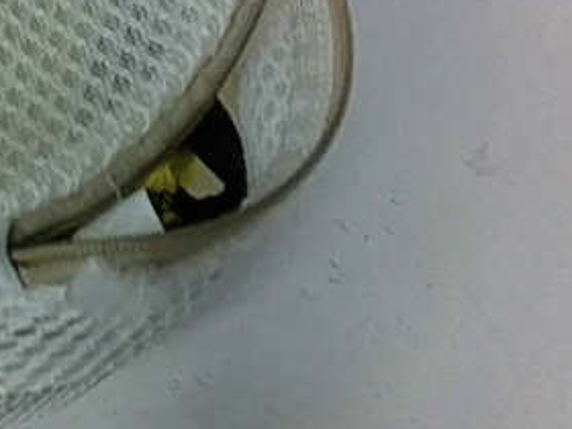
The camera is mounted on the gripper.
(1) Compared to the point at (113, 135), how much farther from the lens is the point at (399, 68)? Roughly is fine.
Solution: Seen from the camera, the point at (399, 68) lies further off than the point at (113, 135) by about 20 cm.
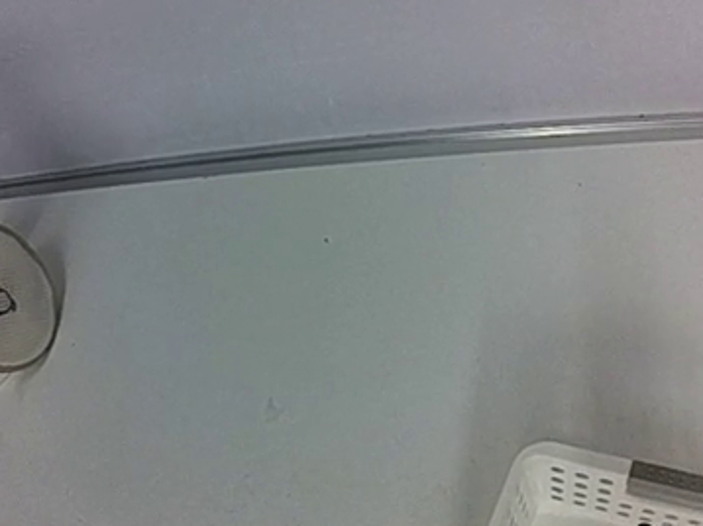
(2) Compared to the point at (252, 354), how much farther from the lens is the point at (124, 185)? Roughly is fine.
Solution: Seen from the camera, the point at (124, 185) lies further off than the point at (252, 354) by about 20 cm.
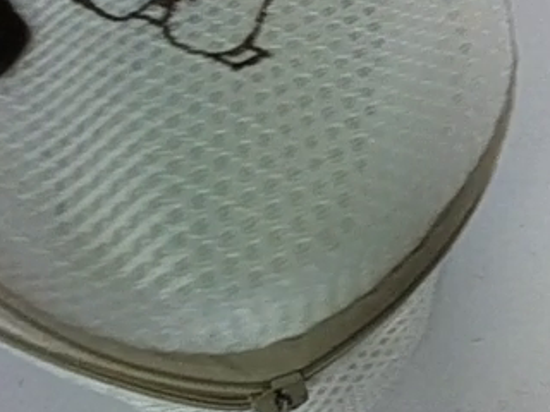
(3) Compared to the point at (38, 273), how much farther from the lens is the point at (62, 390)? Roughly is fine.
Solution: Seen from the camera, the point at (62, 390) lies further off than the point at (38, 273) by about 14 cm.
